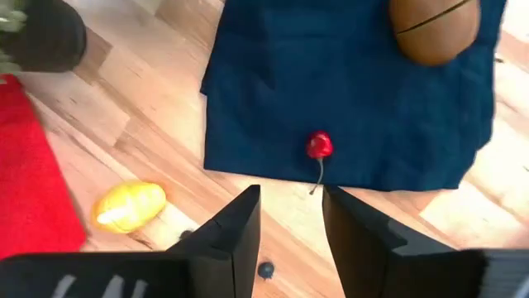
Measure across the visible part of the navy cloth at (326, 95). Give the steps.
Physical size: about 22.8 cm
Endpoints: (206, 95), (493, 95)
Size in the image = 493 - 206 = 287 px
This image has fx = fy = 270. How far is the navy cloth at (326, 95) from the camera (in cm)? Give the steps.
Depth = focal length * physical size / size in the image = 270 * 22.8 / 287 = 21.4 cm
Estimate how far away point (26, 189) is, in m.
0.248
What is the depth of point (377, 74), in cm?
21.0
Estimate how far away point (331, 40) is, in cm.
20.3
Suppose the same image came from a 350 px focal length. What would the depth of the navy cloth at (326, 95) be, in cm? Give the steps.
Depth = focal length * physical size / size in the image = 350 * 22.8 / 287 = 27.8 cm
